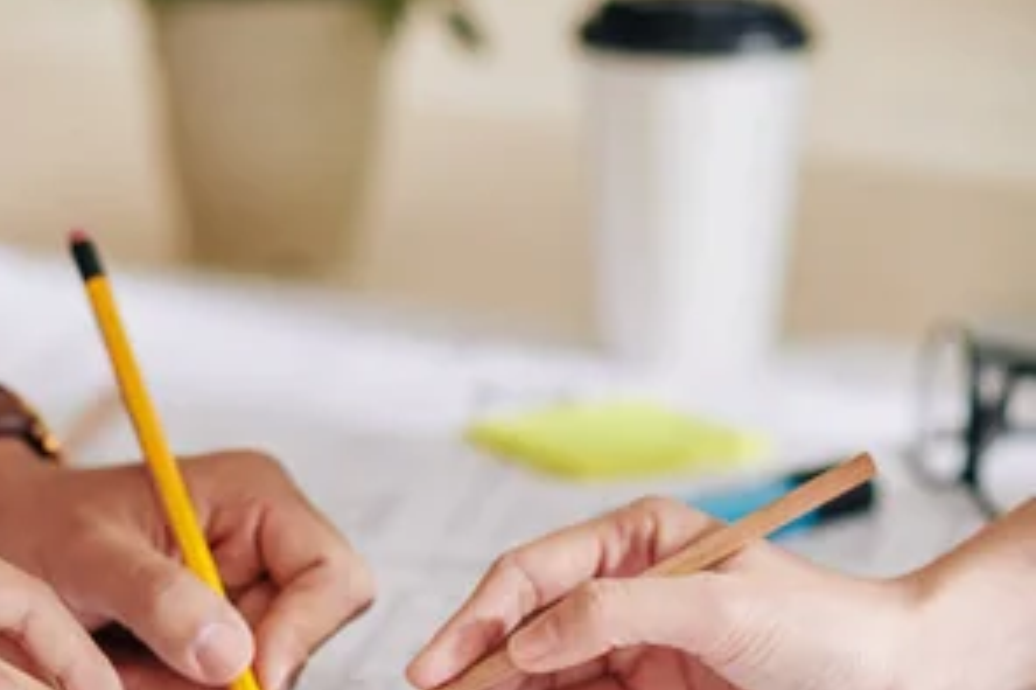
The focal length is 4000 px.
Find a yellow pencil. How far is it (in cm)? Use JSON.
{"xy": [162, 471], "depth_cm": 116.0}
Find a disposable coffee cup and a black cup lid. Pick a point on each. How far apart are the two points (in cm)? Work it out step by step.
Disposable coffee cup: at (691, 173), depth ≈ 148.3 cm
Black cup lid: at (691, 22), depth ≈ 147.7 cm
Difference in the image plane ≈ 5.5 cm
Depth difference = 148.3 - 147.7 = 0.6 cm
Total distance = √(difference in the image plane² + depth difference²) = √(5.5² + 0.6²) = 5.5 cm
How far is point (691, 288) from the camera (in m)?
1.491
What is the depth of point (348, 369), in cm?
147.6
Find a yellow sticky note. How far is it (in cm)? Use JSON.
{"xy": [617, 439], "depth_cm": 137.6}
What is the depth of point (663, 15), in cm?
148.2
